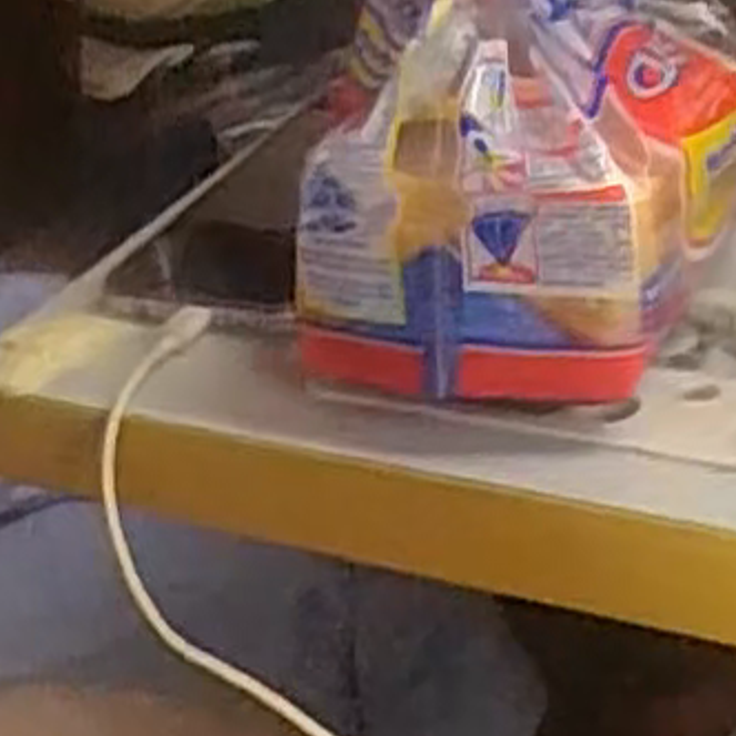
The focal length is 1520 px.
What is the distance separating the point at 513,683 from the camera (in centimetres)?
93.8

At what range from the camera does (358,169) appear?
39.3cm

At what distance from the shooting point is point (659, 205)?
0.370 metres

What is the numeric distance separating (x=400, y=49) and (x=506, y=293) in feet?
0.246

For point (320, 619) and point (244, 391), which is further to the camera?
point (320, 619)

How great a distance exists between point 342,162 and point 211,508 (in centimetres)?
11.8

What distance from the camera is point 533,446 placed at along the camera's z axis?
40.4 centimetres

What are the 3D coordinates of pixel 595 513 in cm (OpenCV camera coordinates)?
(5.6, 3.6, 37.4)

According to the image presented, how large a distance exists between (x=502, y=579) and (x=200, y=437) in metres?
0.096

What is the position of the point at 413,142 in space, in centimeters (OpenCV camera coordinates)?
(1.2, -6.1, 40.6)

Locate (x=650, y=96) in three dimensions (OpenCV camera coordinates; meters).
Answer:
(0.073, -0.070, 0.386)

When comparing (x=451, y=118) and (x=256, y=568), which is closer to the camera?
(x=451, y=118)

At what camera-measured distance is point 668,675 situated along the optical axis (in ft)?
3.536

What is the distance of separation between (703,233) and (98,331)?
195mm

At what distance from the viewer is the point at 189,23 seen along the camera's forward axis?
0.937m

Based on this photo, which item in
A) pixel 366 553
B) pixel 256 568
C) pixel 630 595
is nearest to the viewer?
pixel 630 595

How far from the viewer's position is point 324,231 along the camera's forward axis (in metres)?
0.409

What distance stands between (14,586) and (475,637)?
0.281m

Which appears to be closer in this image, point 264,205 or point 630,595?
point 630,595

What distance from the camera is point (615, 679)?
43.76 inches

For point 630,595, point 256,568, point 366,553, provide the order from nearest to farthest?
point 630,595, point 366,553, point 256,568

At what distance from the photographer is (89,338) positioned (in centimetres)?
48.4

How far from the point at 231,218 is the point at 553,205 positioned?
610 millimetres
